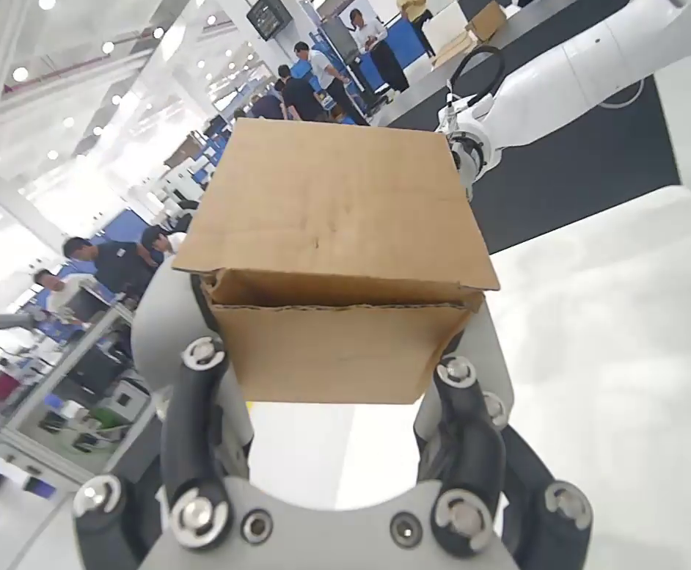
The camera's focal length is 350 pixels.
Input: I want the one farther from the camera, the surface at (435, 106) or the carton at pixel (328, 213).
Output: surface at (435, 106)
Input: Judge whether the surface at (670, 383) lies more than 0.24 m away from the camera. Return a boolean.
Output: true
